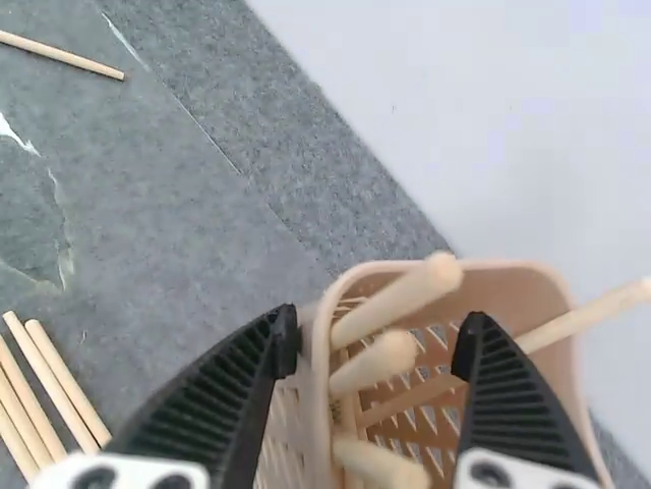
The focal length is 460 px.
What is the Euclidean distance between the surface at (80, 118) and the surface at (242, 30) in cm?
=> Around 13.0cm
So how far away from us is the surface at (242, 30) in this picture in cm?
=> Around 32.2cm
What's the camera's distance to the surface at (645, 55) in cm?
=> Around 20.5cm
